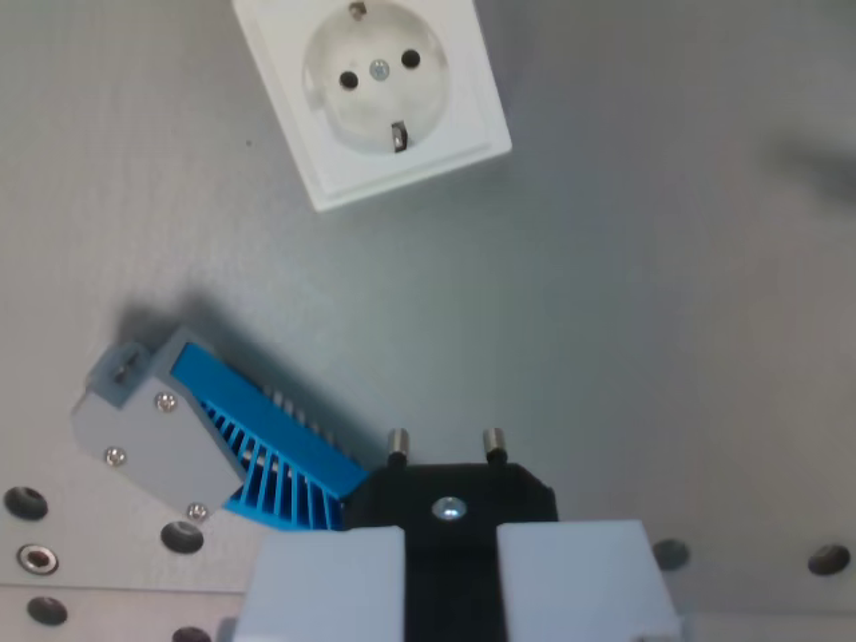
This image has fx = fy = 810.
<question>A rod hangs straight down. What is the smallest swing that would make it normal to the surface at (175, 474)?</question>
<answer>About 1°</answer>
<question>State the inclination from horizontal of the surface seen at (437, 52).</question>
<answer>About 66°</answer>
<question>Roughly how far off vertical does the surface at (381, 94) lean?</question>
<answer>About 85°</answer>
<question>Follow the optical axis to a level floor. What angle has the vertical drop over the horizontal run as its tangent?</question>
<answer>About 65°</answer>
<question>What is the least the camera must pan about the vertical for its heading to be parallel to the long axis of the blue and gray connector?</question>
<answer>About 46°</answer>
